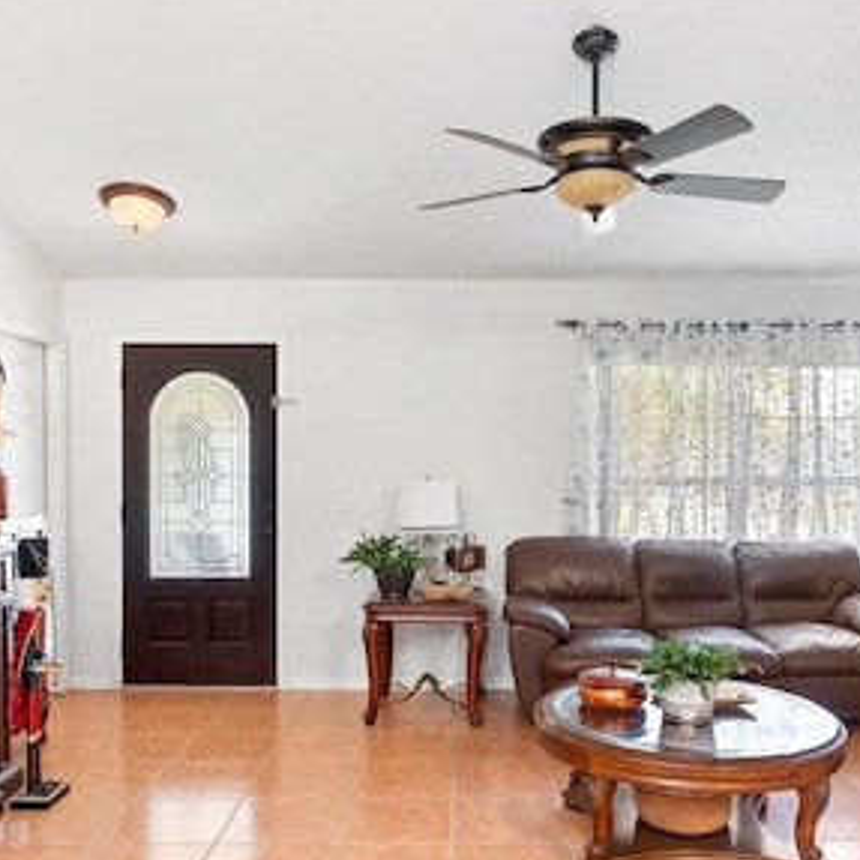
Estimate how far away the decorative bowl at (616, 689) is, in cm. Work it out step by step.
Edge pixels: (578, 688), (647, 690)
Actual span ~ 25.8 cm
Span in pixels = sqrt((647 - 578)**2 + (690 - 688)**2) = 69 px
Focal length ~ 840 px
Distance = focal length * actual span / span in pixels = 840 * 25.8 / 69 = 314.1 cm
